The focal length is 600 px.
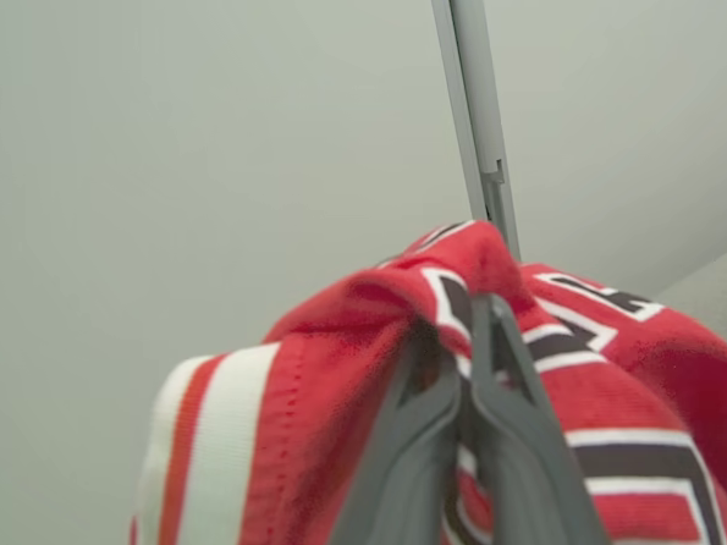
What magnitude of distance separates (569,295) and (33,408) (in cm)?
61.5

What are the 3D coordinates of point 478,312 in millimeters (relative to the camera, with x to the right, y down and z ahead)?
(18, 6, 92)

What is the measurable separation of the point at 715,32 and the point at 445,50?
0.582 metres

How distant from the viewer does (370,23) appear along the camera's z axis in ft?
2.244

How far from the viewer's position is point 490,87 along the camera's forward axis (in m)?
0.777

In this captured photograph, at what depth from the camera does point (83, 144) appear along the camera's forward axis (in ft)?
1.919

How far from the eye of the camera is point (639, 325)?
10.3 cm

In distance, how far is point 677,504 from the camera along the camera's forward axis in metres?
0.078

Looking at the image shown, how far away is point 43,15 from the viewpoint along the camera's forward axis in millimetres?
550

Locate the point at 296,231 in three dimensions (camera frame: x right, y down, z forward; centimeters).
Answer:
(-7.1, -4.6, 69.5)

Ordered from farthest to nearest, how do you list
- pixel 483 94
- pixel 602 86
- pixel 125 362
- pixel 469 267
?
pixel 602 86
pixel 483 94
pixel 125 362
pixel 469 267

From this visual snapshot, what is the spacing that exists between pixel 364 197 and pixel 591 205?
0.408m

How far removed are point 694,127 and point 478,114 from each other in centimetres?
48.9

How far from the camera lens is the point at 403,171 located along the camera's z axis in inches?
29.29

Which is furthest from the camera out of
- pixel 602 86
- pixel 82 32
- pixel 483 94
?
pixel 602 86

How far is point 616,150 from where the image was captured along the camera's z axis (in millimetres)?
913

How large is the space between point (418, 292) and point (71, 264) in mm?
577

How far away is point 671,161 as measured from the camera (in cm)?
97.9

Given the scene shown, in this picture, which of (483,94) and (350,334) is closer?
(350,334)

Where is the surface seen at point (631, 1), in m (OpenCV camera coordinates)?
(0.407, -0.418, 0.853)

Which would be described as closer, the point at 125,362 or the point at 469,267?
the point at 469,267

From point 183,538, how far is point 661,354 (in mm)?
88

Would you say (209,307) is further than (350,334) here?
Yes
